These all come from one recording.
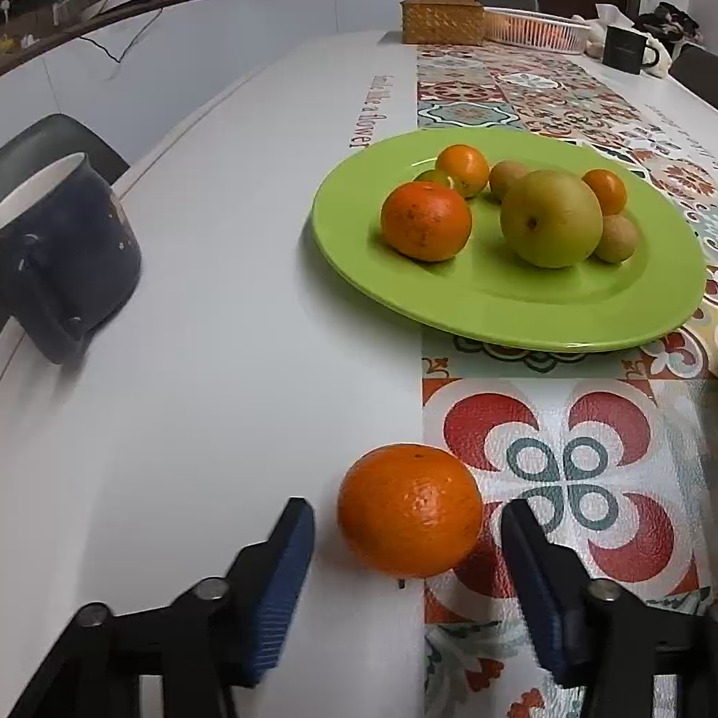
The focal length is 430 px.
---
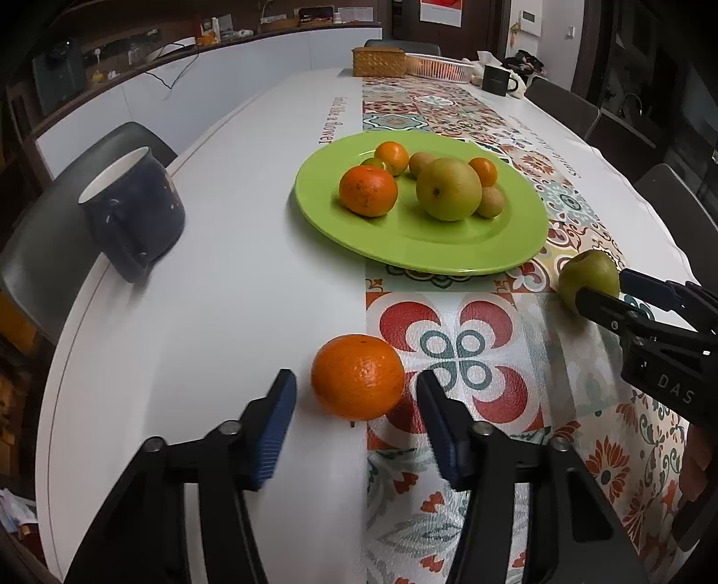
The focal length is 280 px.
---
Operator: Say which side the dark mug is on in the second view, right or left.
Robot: left
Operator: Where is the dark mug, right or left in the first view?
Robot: left
